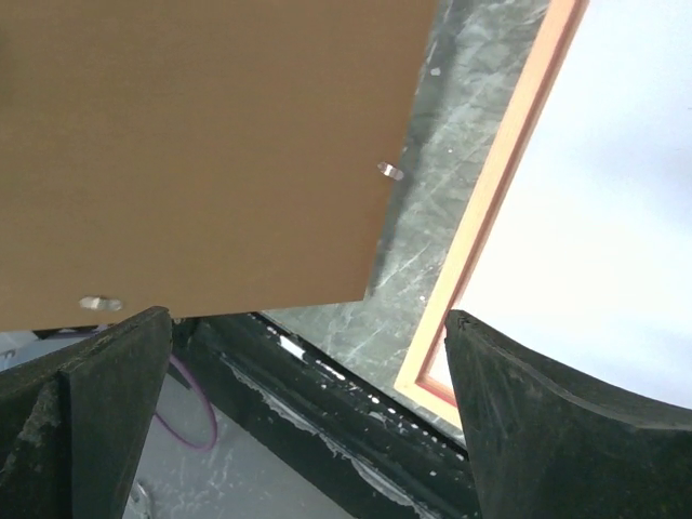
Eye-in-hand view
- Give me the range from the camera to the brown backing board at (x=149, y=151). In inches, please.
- 10.1 inches
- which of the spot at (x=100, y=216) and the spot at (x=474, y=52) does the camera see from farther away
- the spot at (x=474, y=52)
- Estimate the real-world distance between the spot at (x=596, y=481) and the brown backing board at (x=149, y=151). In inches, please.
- 10.0 inches
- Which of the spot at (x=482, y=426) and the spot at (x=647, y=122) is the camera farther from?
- the spot at (x=647, y=122)
